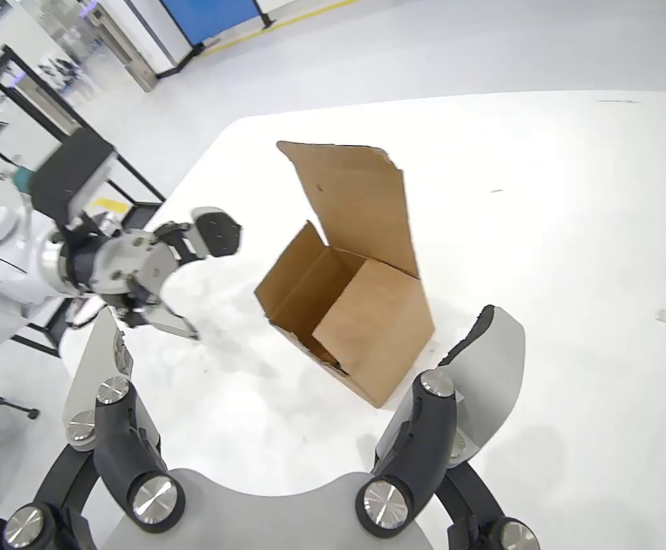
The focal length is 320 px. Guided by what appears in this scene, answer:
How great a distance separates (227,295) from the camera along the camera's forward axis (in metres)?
0.389

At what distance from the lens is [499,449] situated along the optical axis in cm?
20.7

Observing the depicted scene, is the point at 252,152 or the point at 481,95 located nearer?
the point at 481,95

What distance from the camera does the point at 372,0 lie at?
242.1 cm

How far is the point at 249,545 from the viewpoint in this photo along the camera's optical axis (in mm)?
48

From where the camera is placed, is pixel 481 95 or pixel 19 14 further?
pixel 19 14

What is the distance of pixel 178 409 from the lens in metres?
0.323

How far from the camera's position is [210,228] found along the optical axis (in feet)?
0.916

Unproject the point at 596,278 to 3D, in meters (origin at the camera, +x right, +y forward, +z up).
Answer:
(0.191, 0.240, -0.002)

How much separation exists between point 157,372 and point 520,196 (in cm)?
44.4

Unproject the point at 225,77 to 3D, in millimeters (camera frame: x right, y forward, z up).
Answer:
(-1027, 2840, 1891)

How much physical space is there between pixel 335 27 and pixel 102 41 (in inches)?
108.96

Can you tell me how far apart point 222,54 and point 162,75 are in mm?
884

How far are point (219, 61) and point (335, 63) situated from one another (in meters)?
1.949

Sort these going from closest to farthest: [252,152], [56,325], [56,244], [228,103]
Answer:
[56,244]
[252,152]
[56,325]
[228,103]

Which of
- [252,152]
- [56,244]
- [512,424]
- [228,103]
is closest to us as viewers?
[512,424]

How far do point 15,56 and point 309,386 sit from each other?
51.54 inches

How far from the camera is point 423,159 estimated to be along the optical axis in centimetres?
37.4

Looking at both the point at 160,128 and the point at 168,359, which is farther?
the point at 160,128

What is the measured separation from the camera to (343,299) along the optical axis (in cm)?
21.1

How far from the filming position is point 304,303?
252mm

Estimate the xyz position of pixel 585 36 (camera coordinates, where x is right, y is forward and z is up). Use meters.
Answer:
(1.079, 1.343, 1.010)

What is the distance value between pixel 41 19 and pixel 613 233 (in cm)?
538.9
